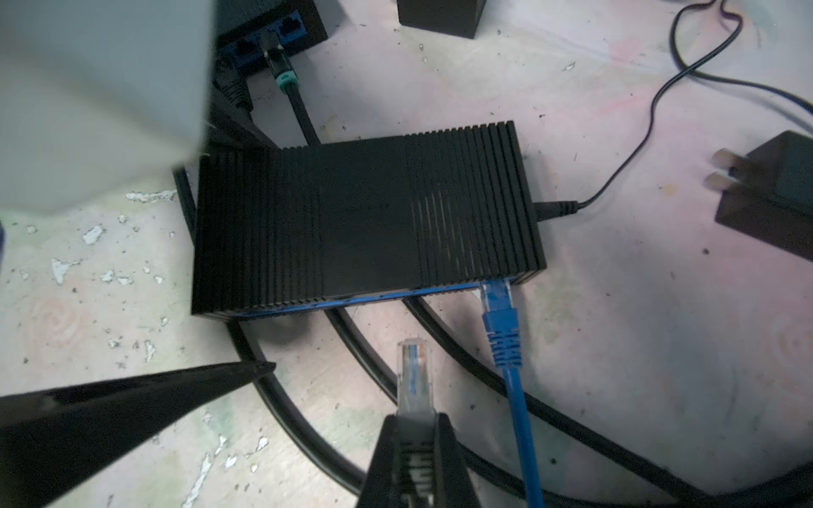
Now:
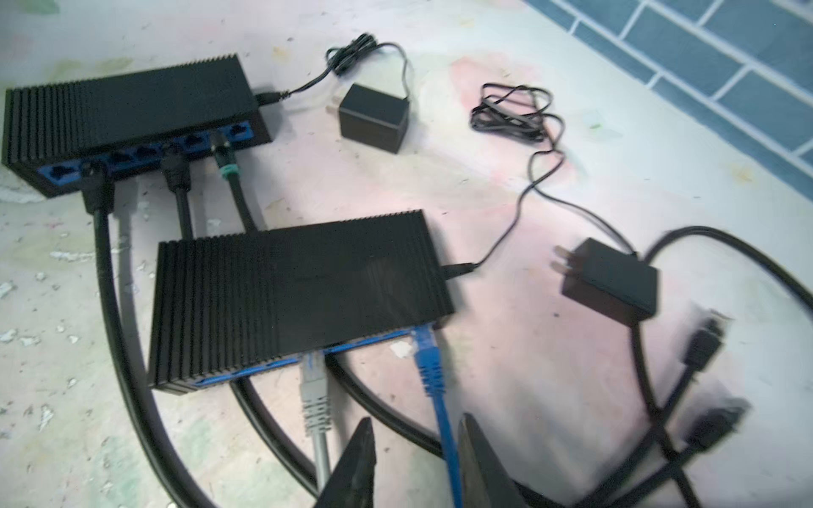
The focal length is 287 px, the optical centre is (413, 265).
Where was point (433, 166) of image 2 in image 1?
[525, 49]
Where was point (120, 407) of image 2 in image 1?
[207, 345]
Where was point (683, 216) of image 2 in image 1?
out of view
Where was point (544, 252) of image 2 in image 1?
[693, 161]
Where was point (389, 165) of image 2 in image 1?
[464, 55]
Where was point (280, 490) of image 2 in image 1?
[361, 437]
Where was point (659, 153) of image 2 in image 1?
out of view
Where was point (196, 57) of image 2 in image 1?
out of view
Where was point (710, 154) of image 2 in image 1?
out of view
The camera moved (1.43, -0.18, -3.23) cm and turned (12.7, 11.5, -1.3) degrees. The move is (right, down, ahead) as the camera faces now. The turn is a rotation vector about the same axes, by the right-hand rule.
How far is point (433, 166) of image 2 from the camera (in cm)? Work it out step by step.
In image 1: (525, 49)
Lens distortion: small, but non-square pixels can throw off triangulation
Depth by eye ≈ 23.8 cm
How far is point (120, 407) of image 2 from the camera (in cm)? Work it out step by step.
In image 1: (207, 345)
Lens distortion: small, but non-square pixels can throw off triangulation
Depth by eye ≈ 14.2 cm
